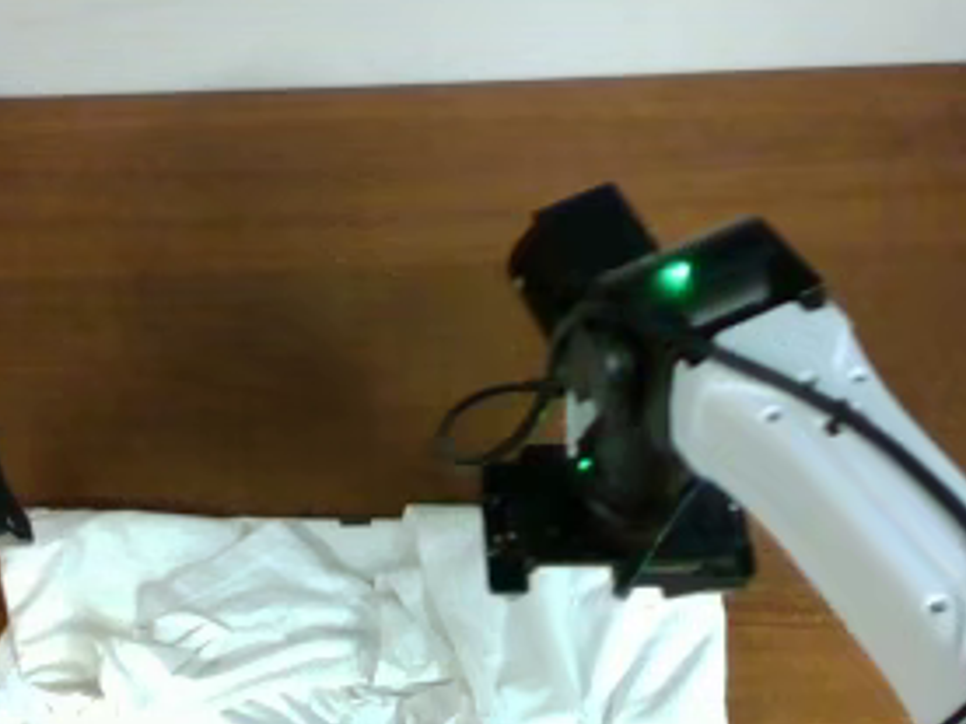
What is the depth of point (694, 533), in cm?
76.0
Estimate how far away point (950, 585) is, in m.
0.506
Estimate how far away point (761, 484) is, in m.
0.576
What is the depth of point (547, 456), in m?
0.771
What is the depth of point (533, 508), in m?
0.758
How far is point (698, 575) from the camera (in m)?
0.765
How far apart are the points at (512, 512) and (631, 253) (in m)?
0.155
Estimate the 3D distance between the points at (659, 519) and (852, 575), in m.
0.187
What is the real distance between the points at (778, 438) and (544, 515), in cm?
21.3
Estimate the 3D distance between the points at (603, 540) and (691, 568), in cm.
4.6
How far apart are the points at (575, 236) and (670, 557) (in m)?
0.164
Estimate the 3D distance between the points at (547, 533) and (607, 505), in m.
0.039
